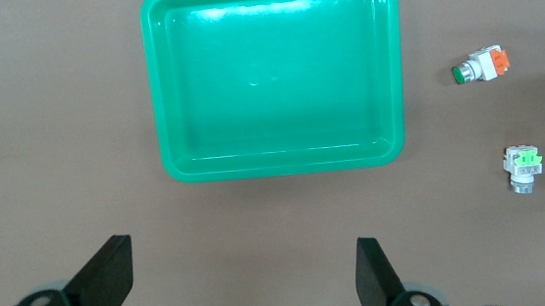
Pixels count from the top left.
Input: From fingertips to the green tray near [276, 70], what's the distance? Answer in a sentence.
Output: It's 14.9 inches.
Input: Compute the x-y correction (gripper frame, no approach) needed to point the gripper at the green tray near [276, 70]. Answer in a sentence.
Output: You'd move 0.8 inches to the right and 2.9 inches up.
